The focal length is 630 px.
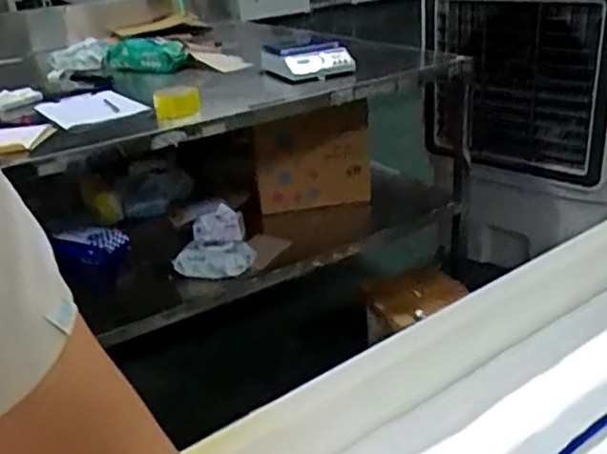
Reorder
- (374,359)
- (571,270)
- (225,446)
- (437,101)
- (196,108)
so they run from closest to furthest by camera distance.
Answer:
(225,446) → (374,359) → (571,270) → (196,108) → (437,101)

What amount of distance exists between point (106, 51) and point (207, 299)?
2.741 ft

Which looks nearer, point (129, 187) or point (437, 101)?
point (129, 187)

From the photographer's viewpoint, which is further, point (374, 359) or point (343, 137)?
point (343, 137)

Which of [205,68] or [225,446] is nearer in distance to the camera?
[225,446]

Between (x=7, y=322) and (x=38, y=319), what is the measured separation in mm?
16

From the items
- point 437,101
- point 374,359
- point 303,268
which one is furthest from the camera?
point 437,101

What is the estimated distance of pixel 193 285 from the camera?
1593 mm

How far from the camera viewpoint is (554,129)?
1.983 meters

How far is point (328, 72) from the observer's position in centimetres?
161.3

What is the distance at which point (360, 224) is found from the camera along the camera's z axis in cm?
196.4

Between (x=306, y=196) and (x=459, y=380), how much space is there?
1426 millimetres

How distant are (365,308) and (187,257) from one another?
0.475 meters

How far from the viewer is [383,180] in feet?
7.685

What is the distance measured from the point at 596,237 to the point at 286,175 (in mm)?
1361

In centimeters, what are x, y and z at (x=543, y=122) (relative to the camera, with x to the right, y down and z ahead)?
(76.3, -33.2, 200.4)

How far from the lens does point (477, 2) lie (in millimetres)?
1755

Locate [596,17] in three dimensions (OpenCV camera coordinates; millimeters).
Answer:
(810, -580, 1745)

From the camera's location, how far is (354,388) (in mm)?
514

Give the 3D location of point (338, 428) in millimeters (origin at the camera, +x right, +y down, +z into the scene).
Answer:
(28, 165, 515)

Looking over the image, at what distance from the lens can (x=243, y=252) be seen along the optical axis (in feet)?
5.225

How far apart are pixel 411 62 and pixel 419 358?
1.876 m

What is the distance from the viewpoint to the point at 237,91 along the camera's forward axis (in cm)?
158.5
